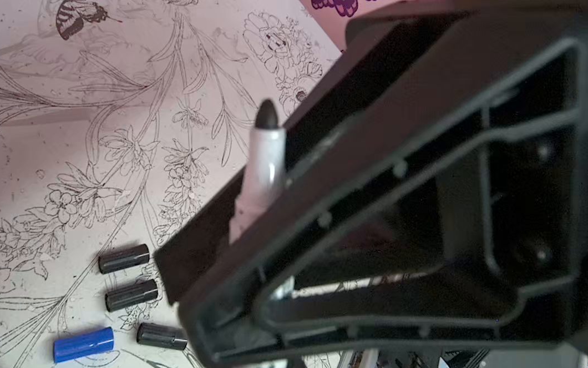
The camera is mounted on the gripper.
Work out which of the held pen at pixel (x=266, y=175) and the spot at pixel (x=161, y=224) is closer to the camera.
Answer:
held pen at pixel (x=266, y=175)
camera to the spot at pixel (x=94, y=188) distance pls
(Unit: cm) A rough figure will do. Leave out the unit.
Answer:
27
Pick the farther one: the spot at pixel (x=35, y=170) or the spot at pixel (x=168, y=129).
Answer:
spot at pixel (x=168, y=129)
